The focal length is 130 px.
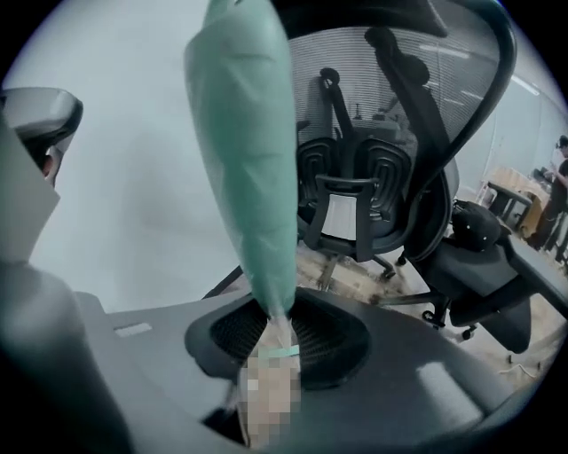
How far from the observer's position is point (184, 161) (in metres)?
0.404

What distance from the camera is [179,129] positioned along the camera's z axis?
0.349 meters

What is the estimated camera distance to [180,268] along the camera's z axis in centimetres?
49.4

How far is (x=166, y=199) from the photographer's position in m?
0.388

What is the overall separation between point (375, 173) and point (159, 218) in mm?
699

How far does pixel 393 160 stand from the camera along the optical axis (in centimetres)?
24.5

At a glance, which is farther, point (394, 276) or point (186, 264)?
point (394, 276)

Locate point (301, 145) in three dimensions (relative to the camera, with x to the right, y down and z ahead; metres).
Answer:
(0.045, -0.208, 0.323)

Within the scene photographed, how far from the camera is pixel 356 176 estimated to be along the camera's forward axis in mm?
320

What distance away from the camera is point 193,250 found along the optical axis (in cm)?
52.9

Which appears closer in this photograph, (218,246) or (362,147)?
(362,147)

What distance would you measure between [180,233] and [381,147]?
70.2 centimetres

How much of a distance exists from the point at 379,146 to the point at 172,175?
63.3cm

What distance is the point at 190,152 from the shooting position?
410 mm

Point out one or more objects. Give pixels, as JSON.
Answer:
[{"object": "mint-green broom", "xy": [245, 160]}]

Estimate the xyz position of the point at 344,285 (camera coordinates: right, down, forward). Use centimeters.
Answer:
(43.6, 43.6, 86.8)

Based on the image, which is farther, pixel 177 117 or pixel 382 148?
pixel 177 117

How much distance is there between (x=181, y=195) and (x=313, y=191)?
486mm
